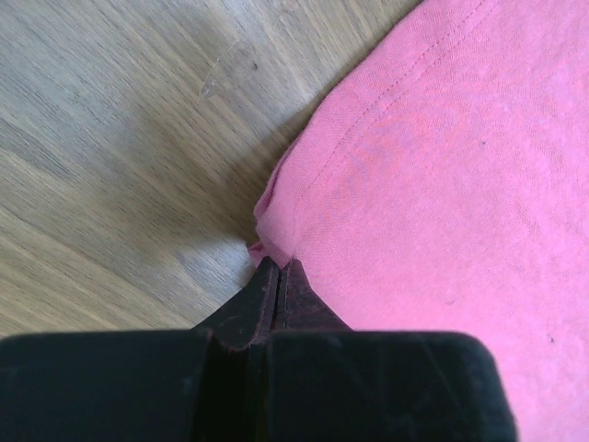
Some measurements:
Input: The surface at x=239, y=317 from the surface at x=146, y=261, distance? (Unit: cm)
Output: 8.0cm.
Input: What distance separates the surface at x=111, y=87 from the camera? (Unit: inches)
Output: 4.6in.
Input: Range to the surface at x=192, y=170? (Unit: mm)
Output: 138mm.
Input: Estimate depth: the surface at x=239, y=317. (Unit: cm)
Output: 8.6cm.
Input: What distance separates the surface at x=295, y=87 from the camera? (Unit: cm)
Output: 13.5cm.
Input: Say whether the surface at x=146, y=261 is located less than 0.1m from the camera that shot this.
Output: No.
